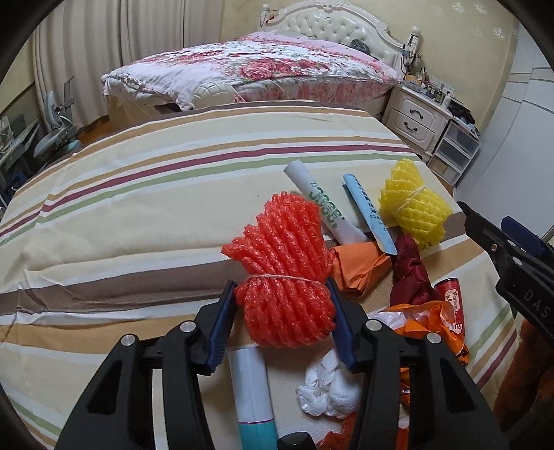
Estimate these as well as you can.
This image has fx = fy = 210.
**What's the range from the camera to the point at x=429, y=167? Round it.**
146 cm

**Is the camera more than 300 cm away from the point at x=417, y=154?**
no

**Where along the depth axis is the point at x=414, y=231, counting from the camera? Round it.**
14 cm

